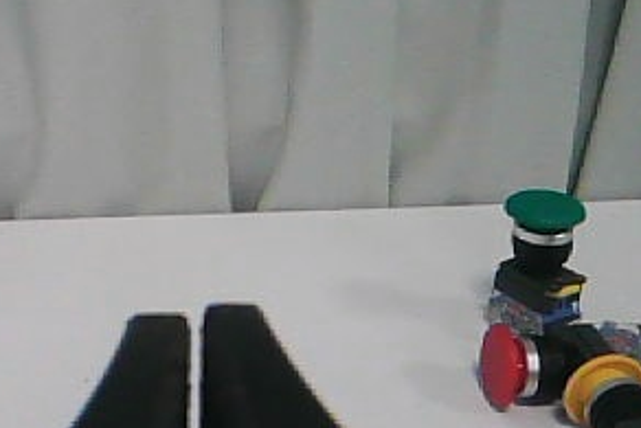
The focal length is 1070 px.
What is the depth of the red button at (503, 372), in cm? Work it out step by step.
Real span ≈ 3.7 cm
Endpoints: (503, 325), (503, 407)
Apparent span = 407 - 325 = 82 px
Depth = focal length * real span / apparent span = 1070 * 3.7 / 82 = 48.3 cm
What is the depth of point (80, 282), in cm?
64.2
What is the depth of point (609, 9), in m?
0.675
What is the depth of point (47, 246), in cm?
68.4
